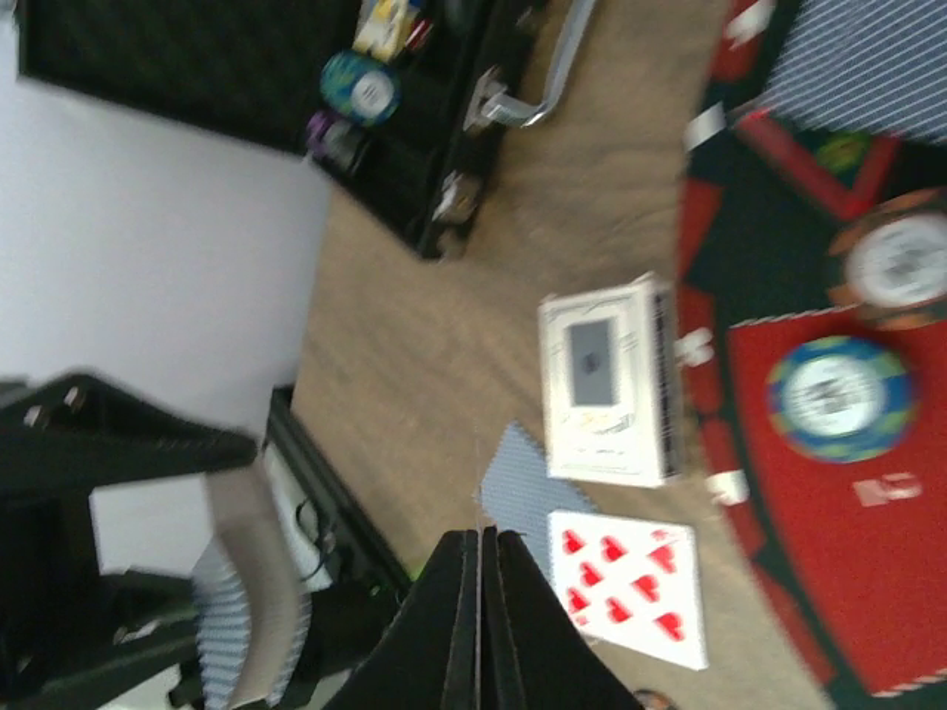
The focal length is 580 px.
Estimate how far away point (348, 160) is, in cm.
44.3
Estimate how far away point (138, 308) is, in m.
0.548
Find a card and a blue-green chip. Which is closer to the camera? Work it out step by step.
Card: at (626, 585), depth: about 27.9 cm
Blue-green chip: at (839, 391), depth: about 19.2 cm
Depths: 19.2 < 27.9
Closer to the camera: blue-green chip
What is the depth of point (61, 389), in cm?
19.1
